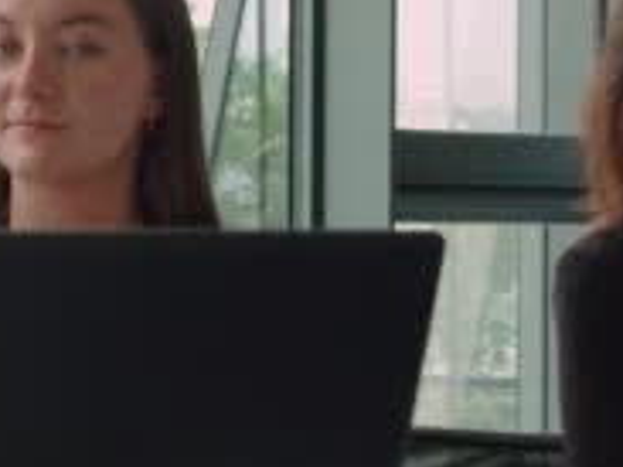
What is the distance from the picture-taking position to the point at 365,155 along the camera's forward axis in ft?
15.7

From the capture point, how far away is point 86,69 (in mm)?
2845

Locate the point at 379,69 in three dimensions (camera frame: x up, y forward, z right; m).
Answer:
(0.26, 4.75, 0.11)

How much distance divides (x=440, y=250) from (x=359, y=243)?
69mm

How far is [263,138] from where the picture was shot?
4693 mm

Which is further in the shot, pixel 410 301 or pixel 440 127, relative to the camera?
pixel 440 127

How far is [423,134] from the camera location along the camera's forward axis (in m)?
5.05

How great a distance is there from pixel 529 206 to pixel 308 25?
0.74 m

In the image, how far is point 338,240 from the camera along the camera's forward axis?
162 centimetres

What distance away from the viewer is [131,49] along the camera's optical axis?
2.87m

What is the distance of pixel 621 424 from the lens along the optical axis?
10.0 ft

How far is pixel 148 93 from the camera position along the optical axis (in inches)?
113

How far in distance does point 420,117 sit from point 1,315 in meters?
3.63

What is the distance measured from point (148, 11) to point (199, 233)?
138 centimetres

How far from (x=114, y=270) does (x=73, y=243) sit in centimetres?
3

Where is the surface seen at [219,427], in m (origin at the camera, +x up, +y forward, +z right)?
(-0.10, 1.58, -0.05)

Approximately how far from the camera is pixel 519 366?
5.43 meters

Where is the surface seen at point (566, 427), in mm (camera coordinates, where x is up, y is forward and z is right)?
(-197, 3083, 259)

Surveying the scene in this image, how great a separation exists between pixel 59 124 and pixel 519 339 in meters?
2.73
